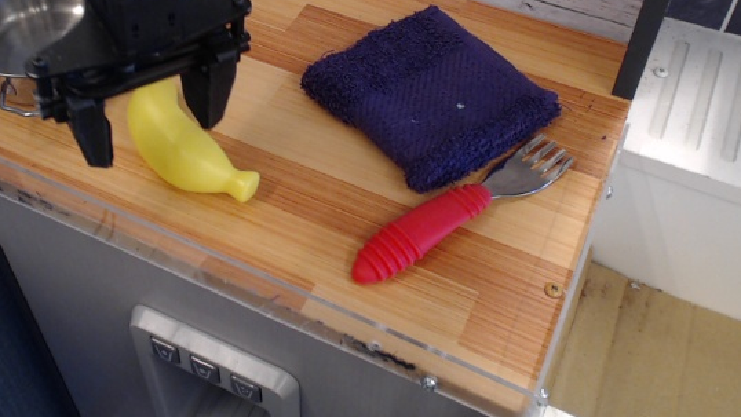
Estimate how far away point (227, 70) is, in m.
0.39
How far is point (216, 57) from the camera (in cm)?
38.1
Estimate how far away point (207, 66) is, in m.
0.38
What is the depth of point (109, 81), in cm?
36.4
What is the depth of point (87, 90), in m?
0.35
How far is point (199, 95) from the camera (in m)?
0.41
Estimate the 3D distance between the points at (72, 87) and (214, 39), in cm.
6.7
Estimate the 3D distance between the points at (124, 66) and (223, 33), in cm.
4.7
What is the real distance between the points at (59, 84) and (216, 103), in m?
0.08
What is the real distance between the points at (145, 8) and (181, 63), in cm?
5.0
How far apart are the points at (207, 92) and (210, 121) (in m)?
0.02
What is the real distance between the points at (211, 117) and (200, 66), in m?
0.03
